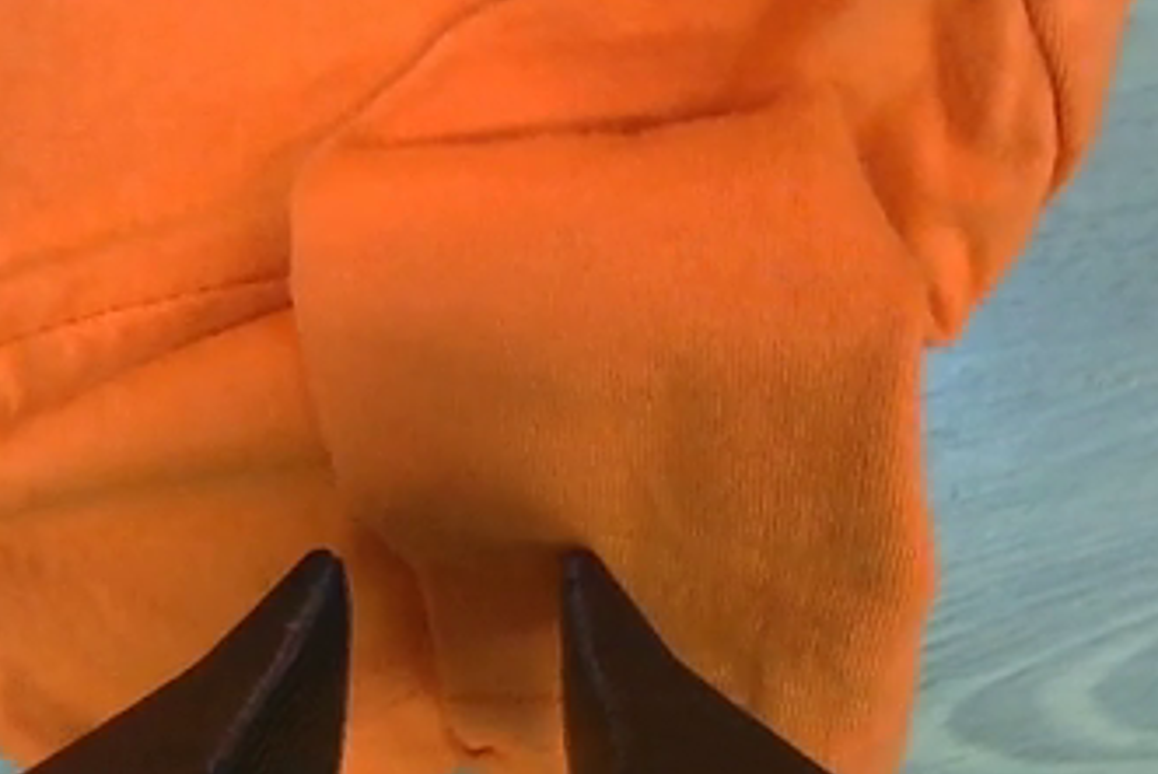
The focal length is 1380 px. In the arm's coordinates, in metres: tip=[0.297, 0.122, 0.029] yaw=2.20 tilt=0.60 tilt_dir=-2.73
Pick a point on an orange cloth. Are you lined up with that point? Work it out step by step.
Orange cloth: at (85, 89)
Where the gripper would land if lowered vertically: (444, 575)
Error right in the image ≈ -0.035 m
Error up in the image ≈ 0.053 m
Image right, in the arm's axes = (cos(yaw), sin(yaw)) = (cos(2.20), sin(2.20)) = (-0.589, 0.808)
Image up, in the arm's axes = (-sin(yaw), cos(yaw)) = (-0.808, -0.589)
Move = error right * image right + error up * image up = -0.035 * (-0.589, 0.808) + 0.053 * (-0.808, -0.589) = (-0.022, -0.059) m
New position = tip + move = (0.297, 0.122) + (-0.022, -0.059) = (0.275, 0.063) m
Distance to move = sqrt((-0.022)^2 + (-0.059)^2) = 0.063 m
Lined up (within 0.02 m)? 0.063 >= 0.02, so no
